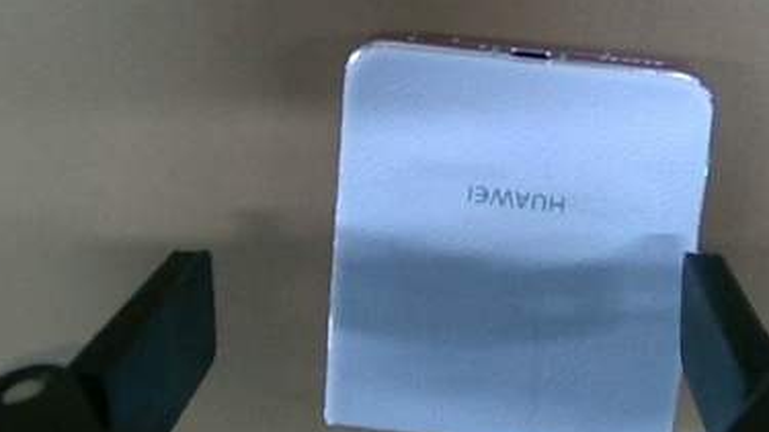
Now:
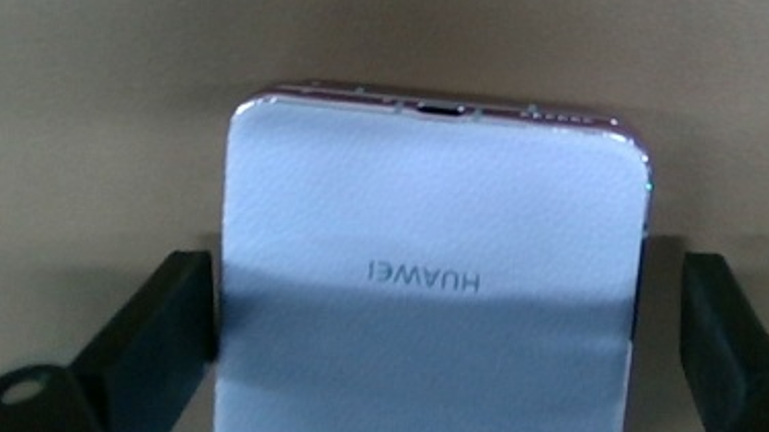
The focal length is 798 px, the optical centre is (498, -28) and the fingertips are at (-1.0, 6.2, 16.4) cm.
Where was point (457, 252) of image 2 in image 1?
[545, 177]
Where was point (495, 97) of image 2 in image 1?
[575, 46]
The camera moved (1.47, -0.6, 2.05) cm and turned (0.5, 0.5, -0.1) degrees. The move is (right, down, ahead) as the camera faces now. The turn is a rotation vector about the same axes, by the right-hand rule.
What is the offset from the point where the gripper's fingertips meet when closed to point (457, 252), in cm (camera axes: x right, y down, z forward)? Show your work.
Same point in image 1: (545, 177)
Lens distortion: small
Without the rotation = (545, 177) rotated by (-0.5, -0.5, 0.1) degrees = (538, 184)
Parallax in x = 538 - 457 = 81 px
Pixels from centre = 538 - 498 = 40 px
Depth = (focal length × move right - pixels from centre × move ahead) / parallax = (798 × 1.47 - 40 × 2.05) / 81 = (1173.06 - 82) / 81 = 1091.06 / 81 = 13.5 cm
Right of the camera = (x - centre x) × depth / focal length = (457 - 498) × 13.5 / 798 = -0.7 cm
Down from the camera = (y - centre y) × depth / focal length = (252 - (-28)) × 13.5 / 798 = 4.7 cm
From the fingertips = (right, down, depth) - fingertips = (-0.7, 4.7, 13.5) - (-1.0, 6.2, 16.4) = (0.3, -1.5, -2.9) cm
Between the fingers? maybe
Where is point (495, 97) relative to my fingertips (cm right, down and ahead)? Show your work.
Same point in image 1: (575, 46)
Lens distortion: small
Without the rotation = (575, 46) rotated by (-0.5, -0.5, 0.1) degrees = (568, 53)
Parallax in x = 568 - 495 = 73 px
Pixels from centre = 568 - 498 = 70 px
Depth = (focal length × move right - pixels from centre × move ahead) / parallax = (798 × 1.47 - 70 × 2.05) / 73 = (1173.06 - 143.5) / 73 = 1029.56 / 73 = 14.1 cm
Right of the camera = (x - centre x) × depth / focal length = (495 - 498) × 14.1 / 798 = -0.1 cm
Down from the camera = (y - centre y) × depth / focal length = (97 - (-28)) × 14.1 / 798 = 2.2 cm
From the fingertips = (right, down, depth) - fingertips = (-0.1, 2.2, 14.1) - (-1.0, 6.2, 16.4) = (0.9, -4.0, -2.3) cm
Between the fingers? no
